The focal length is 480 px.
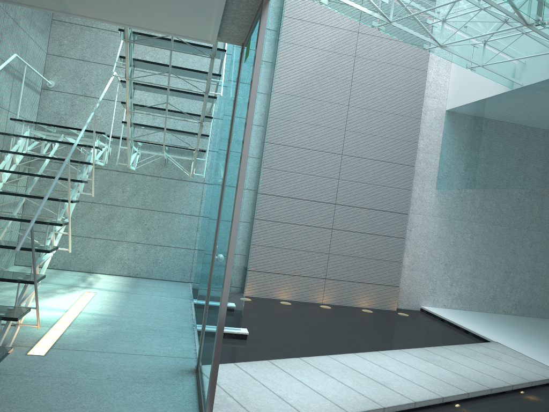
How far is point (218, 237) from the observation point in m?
2.78

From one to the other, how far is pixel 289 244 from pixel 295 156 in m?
1.08

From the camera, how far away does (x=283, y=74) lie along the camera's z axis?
5.78m

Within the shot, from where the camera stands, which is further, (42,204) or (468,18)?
(468,18)

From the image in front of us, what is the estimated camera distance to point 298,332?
4.36 metres

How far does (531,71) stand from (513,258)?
2861 mm

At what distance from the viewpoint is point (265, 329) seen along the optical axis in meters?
4.33

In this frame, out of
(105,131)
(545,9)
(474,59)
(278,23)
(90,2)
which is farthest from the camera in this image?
(105,131)

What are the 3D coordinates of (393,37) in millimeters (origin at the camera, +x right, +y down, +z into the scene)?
(1523, -1935, 6066)

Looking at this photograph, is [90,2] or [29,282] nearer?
[90,2]

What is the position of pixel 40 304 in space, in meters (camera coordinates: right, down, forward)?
(-1.92, 0.95, 3.89)

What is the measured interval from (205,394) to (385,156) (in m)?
4.36

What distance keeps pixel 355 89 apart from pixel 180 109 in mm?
2182

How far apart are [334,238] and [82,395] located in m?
3.94

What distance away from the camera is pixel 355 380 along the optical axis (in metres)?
3.13

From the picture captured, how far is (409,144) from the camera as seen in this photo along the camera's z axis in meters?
6.11

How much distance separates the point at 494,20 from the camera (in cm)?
412

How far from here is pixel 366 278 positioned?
5.99m

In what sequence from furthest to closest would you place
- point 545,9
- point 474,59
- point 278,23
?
point 474,59 → point 278,23 → point 545,9

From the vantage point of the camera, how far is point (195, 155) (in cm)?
456

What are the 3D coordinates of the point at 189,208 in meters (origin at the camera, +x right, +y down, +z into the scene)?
(-1.02, 0.23, 5.73)

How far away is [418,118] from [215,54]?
137 inches

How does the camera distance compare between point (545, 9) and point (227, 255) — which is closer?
point (227, 255)
